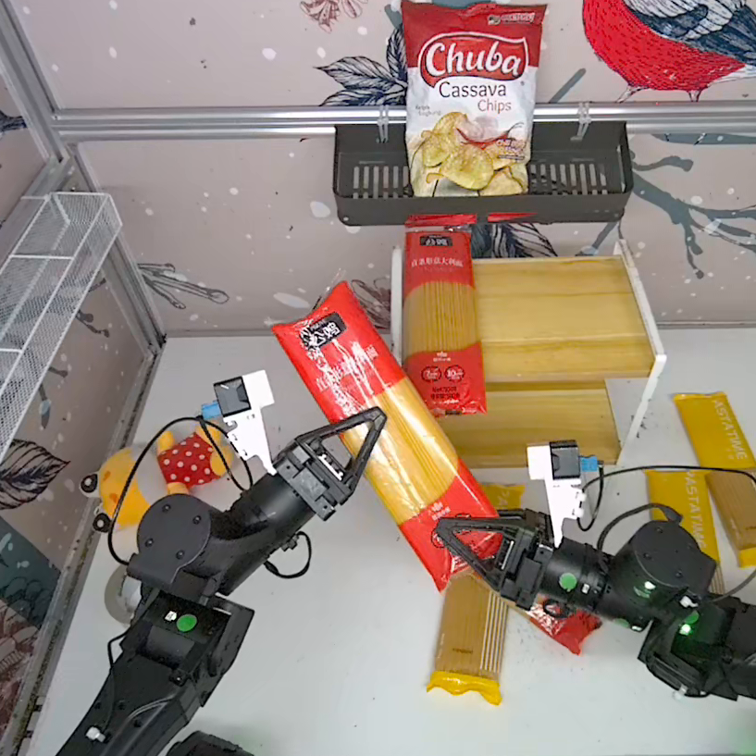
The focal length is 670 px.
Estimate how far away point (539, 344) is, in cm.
76.1
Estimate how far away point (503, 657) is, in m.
0.850
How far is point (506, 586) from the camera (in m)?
0.593
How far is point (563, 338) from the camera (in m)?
0.764
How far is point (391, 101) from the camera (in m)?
0.960
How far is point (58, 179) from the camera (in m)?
0.951
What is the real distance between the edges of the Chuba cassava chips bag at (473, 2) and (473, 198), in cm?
24.3
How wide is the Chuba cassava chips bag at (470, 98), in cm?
17.0
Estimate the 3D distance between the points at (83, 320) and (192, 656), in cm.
73.1
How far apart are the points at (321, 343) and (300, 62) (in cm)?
51.6
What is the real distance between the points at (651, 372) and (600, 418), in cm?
18.4
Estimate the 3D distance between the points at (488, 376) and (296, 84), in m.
0.525
